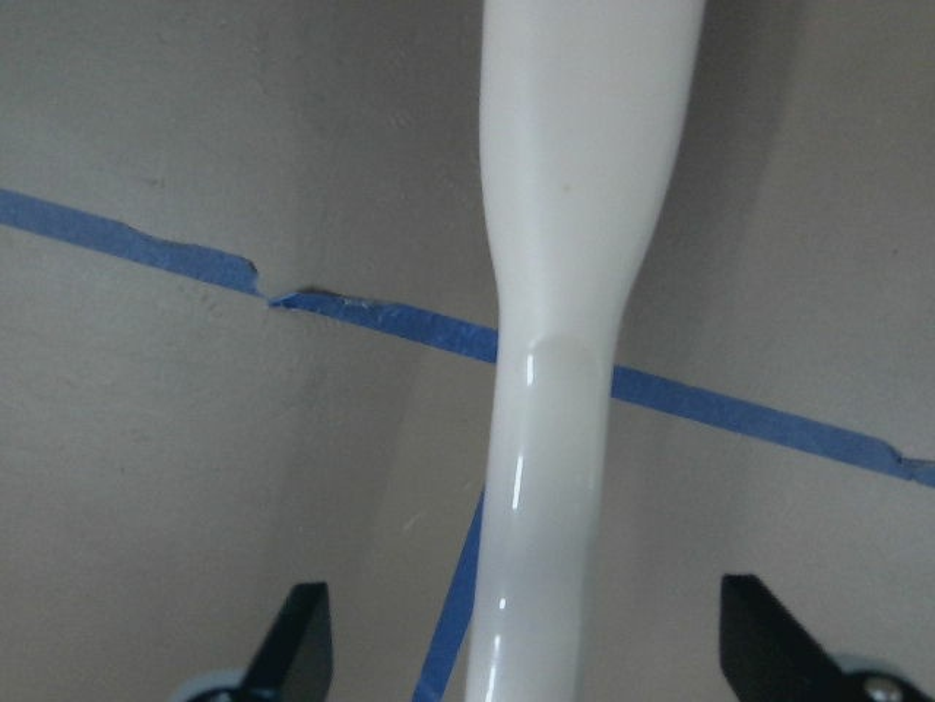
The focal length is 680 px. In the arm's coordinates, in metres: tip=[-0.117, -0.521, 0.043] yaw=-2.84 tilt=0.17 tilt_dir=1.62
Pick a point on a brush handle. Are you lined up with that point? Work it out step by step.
Brush handle: at (586, 79)
Going straight down, the gripper lands at: (521, 597)
Error right in the picture ≈ 0.011 m
Error up in the picture ≈ 0.113 m
Picture right, in the arm's axes = (cos(yaw), sin(yaw)) = (cos(-2.84), sin(-2.84)) = (-0.955, -0.297)
Picture up, in the arm's axes = (-sin(yaw), cos(yaw)) = (0.297, -0.955)
Move = error right × picture right + error up × picture up = 0.011 × (-0.955, -0.297) + 0.113 × (0.297, -0.955) = (0.023, -0.111) m
Goal = tip + move = (-0.117, -0.521) + (0.023, -0.111) = (-0.094, -0.632) m
Length of the move = √(0.023² + (-0.111)²) = 0.113 m
Lined up (within 0.02 m)? 0.113 ≥ 0.02, so no
